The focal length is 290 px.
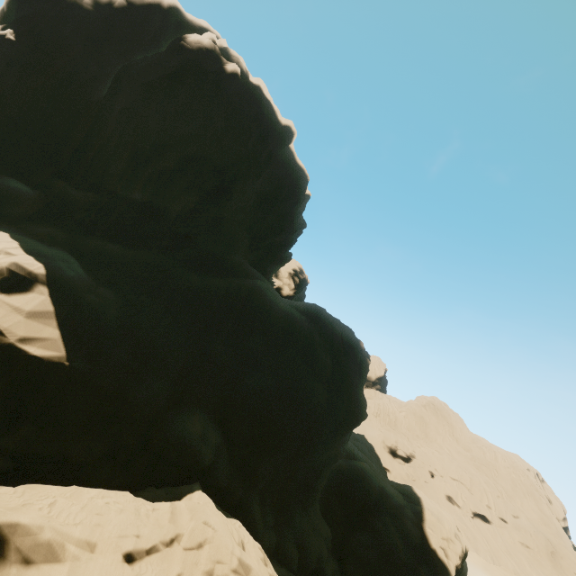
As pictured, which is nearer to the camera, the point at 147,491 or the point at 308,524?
the point at 147,491

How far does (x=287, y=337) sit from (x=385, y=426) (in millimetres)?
60142

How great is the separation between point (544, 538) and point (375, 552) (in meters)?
47.2

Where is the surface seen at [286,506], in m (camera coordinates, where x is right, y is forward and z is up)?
(-0.11, 23.52, -17.82)

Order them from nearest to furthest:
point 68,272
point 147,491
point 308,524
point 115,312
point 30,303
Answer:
point 30,303, point 147,491, point 68,272, point 115,312, point 308,524

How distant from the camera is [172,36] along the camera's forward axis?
2434 cm

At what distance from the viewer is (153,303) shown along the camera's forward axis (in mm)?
22250

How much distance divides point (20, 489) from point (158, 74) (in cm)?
2634

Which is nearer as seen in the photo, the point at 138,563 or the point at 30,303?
the point at 138,563

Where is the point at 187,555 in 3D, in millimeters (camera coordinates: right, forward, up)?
(-3599, 10328, -9602)

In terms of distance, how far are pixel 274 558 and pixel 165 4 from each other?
43.1m

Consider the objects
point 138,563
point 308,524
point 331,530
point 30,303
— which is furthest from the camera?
point 331,530

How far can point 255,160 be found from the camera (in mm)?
31172

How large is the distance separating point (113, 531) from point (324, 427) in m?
18.3

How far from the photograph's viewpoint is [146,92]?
73.0 ft

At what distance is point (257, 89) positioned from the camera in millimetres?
29500

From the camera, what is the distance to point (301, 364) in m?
26.4

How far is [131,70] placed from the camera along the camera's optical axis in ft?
71.8

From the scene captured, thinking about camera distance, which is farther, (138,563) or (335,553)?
(335,553)

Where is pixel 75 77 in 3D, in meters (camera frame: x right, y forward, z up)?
(-16.20, 21.92, 16.00)

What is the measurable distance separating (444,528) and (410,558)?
5364 mm

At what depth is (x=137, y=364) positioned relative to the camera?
749 inches

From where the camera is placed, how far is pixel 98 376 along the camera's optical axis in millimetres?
16219
